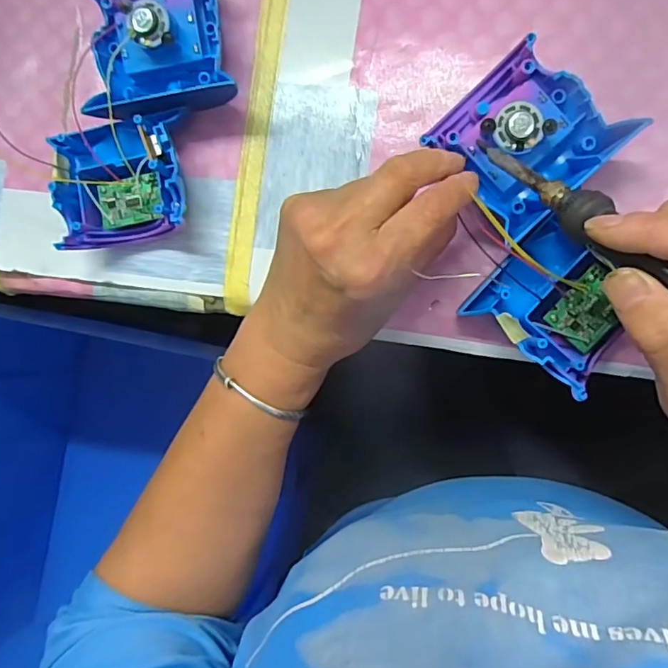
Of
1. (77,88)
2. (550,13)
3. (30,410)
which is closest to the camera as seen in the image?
(550,13)

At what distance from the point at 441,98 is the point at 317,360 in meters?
0.180

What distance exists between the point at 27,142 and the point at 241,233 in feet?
0.549

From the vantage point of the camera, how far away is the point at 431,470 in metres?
0.443

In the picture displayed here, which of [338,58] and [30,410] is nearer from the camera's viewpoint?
[338,58]

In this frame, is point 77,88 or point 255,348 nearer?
point 255,348

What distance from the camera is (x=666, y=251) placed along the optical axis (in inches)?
7.44

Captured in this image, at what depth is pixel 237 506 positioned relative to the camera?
0.313m

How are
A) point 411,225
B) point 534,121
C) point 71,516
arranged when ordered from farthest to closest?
point 71,516, point 534,121, point 411,225

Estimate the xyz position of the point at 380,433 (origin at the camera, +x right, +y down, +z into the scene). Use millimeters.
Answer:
(41, 84, 447)

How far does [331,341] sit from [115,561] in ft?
0.620

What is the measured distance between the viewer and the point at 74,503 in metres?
0.912

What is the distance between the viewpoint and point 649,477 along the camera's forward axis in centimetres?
37.6

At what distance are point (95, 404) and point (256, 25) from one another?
0.755 meters

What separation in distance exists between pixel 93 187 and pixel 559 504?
14.07 inches

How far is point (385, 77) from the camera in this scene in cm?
32.0

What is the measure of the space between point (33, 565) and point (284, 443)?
74.1cm

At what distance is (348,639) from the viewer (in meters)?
0.218

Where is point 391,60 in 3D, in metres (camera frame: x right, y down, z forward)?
(0.037, -0.173, 0.318)

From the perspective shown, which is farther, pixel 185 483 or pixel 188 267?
pixel 188 267

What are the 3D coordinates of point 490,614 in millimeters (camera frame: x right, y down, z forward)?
(66, 117, 221)

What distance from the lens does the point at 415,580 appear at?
238mm

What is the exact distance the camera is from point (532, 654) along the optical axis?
208 mm
